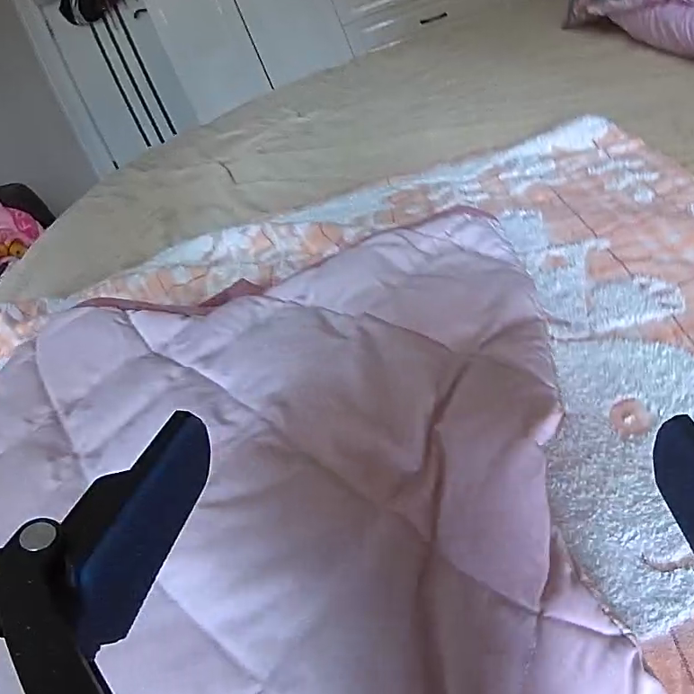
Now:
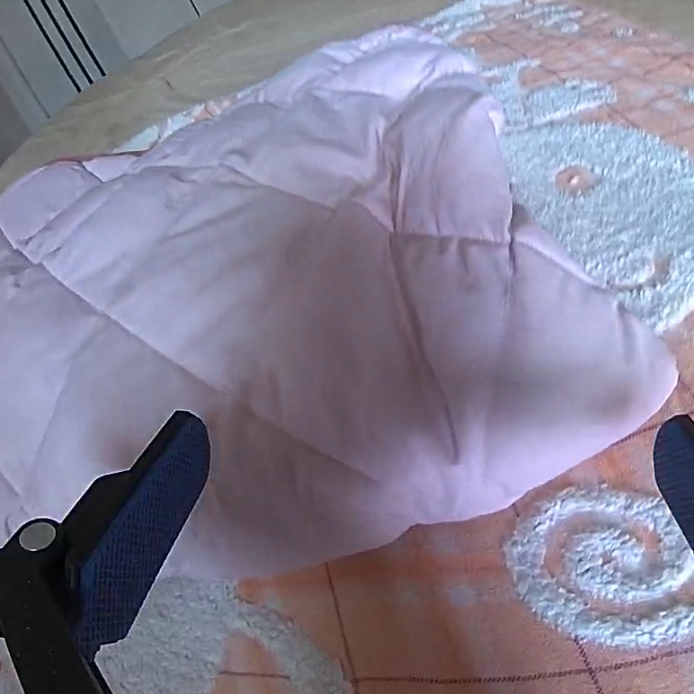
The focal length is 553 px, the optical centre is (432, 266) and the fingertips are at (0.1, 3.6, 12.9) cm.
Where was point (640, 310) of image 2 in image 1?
[666, 598]
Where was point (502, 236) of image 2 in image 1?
[533, 604]
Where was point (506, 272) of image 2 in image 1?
[530, 643]
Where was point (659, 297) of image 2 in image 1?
[688, 582]
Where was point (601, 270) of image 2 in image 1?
[638, 541]
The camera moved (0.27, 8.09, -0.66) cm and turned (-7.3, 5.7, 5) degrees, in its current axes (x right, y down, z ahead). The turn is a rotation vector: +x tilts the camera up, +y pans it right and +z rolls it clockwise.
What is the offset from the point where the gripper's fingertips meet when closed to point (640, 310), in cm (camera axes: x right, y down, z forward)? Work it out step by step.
Match in image 1: (666, 598)
Lens distortion: too large to triangulate
Estimated depth ≈ 20.5 cm
Right of the camera ≈ 8.1 cm
Down from the camera ≈ 1.7 cm
Offset = (right, down, depth) - fingertips = (8.1, 1.7, 20.5) - (0.1, 3.6, 12.9) = (8.0, -1.9, 7.6) cm
Between the fingers? no
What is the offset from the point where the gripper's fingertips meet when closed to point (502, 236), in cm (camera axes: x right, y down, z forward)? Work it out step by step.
Match in image 1: (533, 604)
Lens distortion: too large to triangulate
Estimated depth ≈ 14.9 cm
Right of the camera = (x - centre x) * depth / focal length = (502 - 432) * 14.9 / 553 = 1.9 cm
Down from the camera = (y - centre y) * depth / focal length = (236 - 266) * 14.9 / 553 = -0.8 cm
Offset = (right, down, depth) - fingertips = (1.9, -0.8, 14.9) - (0.1, 3.6, 12.9) = (1.8, -4.4, 2.0) cm
Between the fingers? no
